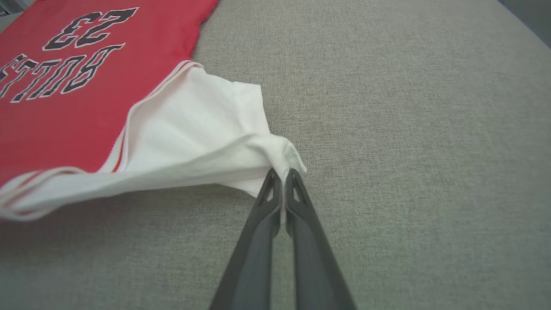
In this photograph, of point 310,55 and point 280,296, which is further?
point 310,55

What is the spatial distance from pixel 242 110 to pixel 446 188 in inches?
5.12

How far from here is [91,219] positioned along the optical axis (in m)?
0.132

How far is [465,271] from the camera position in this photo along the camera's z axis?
10.3 cm

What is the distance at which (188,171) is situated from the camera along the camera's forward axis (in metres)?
0.118

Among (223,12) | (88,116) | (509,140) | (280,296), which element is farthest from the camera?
(223,12)

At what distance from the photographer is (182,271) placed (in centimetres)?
11.7

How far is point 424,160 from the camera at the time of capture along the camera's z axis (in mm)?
129

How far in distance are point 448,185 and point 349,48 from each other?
0.426 feet

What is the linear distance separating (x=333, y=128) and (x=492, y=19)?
0.227m

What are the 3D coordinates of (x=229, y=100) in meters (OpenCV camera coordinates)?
(-0.028, -0.034, 0.135)

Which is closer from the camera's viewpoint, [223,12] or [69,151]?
[69,151]

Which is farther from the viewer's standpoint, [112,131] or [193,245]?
[112,131]

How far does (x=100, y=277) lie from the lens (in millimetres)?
119

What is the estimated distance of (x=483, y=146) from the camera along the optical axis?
13.1 cm

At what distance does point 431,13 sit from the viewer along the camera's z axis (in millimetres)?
207

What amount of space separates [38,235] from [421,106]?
274mm

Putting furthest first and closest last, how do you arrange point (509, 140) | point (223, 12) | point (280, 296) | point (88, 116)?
1. point (223, 12)
2. point (88, 116)
3. point (509, 140)
4. point (280, 296)

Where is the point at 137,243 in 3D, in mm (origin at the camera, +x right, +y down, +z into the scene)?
(-81, 53, 124)

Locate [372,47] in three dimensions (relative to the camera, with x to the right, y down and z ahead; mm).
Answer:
(85, -93, 181)

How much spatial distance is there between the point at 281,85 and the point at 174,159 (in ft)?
0.309

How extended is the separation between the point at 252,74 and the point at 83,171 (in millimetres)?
137

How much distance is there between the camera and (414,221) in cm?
11.5
